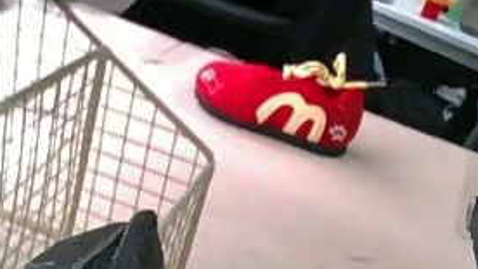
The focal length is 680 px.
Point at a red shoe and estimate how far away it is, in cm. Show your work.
Position in the image: (303, 104)
Endpoints: (212, 63), (363, 115)
Span in pixels = sqrt((363 - 212)^2 + (115 - 63)^2) = 160 px
True span: about 14.6 cm
Distance from the camera = focal length * true span / span in pixels = 680 * 14.6 / 160 = 62.0 cm
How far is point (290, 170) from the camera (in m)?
0.585
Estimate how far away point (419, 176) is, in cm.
64.9
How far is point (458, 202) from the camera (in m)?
0.618
